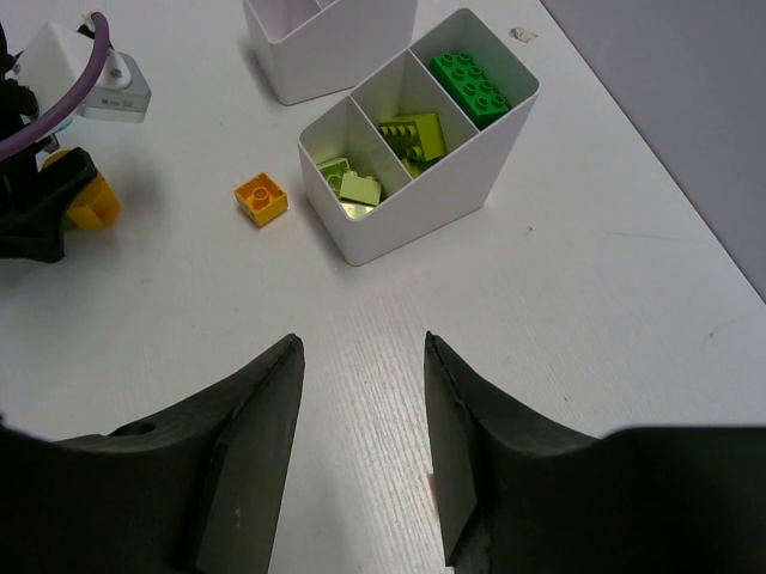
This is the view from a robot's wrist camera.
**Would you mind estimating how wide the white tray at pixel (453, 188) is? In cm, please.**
18.6

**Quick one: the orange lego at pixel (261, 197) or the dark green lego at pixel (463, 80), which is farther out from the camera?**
orange lego

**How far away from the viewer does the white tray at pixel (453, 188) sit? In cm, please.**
36.1

